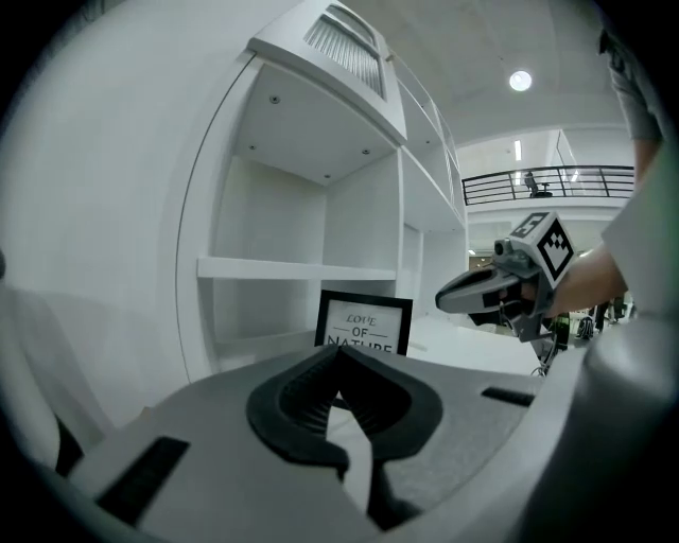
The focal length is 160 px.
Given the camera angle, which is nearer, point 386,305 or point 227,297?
point 386,305

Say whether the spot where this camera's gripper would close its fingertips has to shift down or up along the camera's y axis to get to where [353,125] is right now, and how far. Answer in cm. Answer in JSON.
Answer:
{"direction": "up", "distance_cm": 28.6}

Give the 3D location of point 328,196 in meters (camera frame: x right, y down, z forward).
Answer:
(-0.030, -0.199, 0.420)

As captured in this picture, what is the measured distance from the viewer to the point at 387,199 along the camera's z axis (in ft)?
0.894

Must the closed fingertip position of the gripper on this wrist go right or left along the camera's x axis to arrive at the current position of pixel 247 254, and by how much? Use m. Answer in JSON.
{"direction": "left", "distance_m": 0.213}

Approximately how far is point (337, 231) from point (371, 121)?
0.790ft

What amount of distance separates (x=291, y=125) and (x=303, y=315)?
42.7cm

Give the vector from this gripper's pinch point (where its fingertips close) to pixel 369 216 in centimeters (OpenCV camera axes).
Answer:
(5.2, -15.6, 19.5)

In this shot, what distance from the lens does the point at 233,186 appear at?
28.9 cm

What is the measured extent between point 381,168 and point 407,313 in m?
0.277

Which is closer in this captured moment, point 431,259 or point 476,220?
point 431,259

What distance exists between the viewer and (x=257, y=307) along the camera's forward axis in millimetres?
353

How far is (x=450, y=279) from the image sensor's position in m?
0.772

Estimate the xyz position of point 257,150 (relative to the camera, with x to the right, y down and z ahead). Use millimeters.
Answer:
(-167, -241, 260)

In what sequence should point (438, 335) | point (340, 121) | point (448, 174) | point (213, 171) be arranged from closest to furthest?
point (213, 171) → point (340, 121) → point (448, 174) → point (438, 335)

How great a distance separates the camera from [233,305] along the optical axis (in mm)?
319

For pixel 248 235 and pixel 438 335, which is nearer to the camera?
pixel 248 235

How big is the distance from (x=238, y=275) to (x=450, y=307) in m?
0.223

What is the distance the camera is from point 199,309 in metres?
0.103

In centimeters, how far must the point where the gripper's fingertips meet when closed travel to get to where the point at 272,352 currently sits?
34.3

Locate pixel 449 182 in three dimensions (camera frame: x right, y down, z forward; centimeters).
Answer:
(43.3, -33.8, 51.3)

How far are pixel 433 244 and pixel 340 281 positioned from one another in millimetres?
745

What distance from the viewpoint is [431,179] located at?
360mm

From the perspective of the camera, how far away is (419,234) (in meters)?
0.869

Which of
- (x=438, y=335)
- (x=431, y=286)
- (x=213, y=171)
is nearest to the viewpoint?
(x=213, y=171)

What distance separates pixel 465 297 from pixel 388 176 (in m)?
0.242

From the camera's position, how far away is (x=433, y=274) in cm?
84.7
